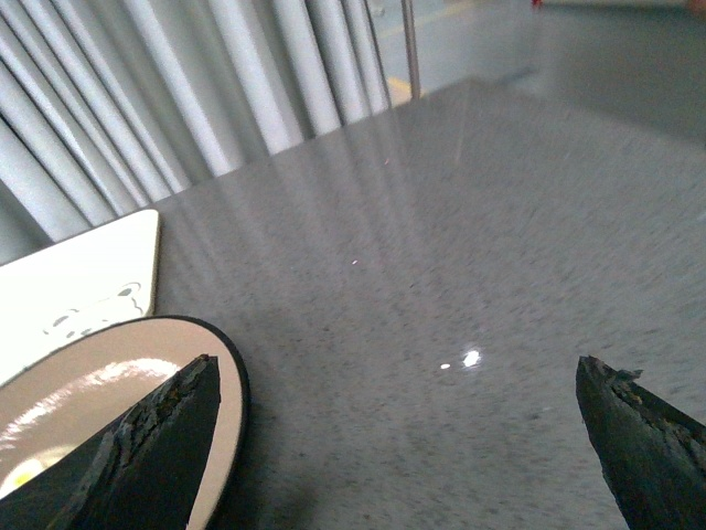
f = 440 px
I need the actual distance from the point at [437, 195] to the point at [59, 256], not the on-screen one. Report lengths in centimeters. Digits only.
47.2

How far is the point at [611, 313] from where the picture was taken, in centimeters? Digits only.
26.9

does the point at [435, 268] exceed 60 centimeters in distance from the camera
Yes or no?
no

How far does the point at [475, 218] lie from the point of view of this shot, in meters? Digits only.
0.384

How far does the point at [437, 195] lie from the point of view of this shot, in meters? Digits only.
0.429

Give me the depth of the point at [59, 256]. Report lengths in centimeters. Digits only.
54.8

